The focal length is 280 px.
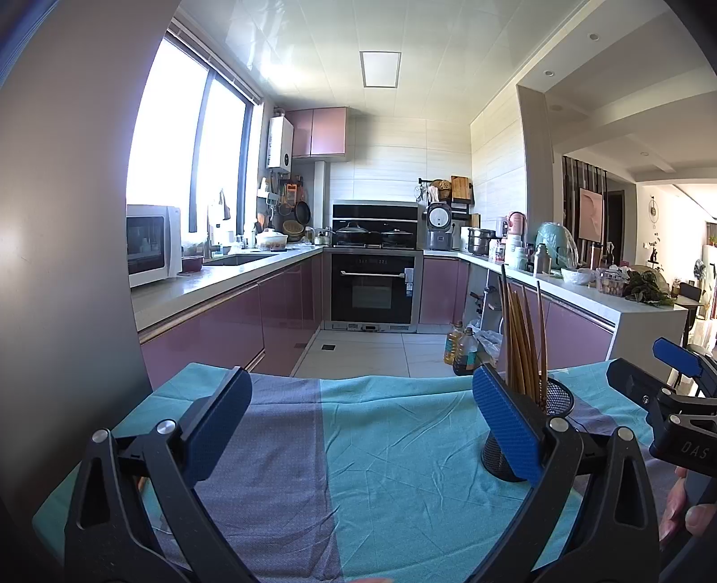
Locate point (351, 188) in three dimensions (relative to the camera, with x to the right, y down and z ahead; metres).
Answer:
(-0.112, -1.129, 2.918)

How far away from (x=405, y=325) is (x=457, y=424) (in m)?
2.31

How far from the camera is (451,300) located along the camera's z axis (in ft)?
8.33

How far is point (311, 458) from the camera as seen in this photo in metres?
0.27

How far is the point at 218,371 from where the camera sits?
1.437ft

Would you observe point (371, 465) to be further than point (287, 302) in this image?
No

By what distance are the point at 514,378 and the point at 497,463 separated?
99mm

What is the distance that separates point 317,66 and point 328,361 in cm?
234.9

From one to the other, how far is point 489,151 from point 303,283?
2124 mm

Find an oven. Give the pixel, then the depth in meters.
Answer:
(374, 291), 2.569 meters

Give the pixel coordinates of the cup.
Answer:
[502,461]

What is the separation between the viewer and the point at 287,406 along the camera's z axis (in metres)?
0.35

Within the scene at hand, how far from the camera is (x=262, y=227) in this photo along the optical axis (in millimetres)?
2250

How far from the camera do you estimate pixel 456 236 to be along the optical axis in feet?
9.10

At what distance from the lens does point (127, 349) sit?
13.02 inches

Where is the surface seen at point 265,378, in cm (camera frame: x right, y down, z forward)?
(-16.6, 15.2, 44.2)

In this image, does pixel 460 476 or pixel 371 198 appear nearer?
pixel 460 476

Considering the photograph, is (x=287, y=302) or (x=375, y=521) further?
(x=287, y=302)

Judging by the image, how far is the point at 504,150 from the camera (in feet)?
6.23
